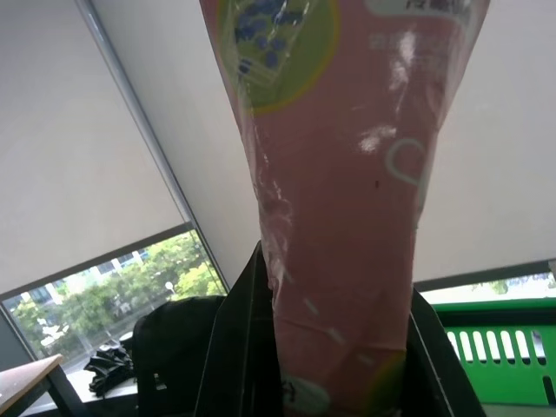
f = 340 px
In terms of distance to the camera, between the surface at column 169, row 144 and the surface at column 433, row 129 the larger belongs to the surface at column 169, row 144.
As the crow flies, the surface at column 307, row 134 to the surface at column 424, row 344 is 4 centimetres.
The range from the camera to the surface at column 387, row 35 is 5 centimetres.
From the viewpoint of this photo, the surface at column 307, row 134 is 6 centimetres away.
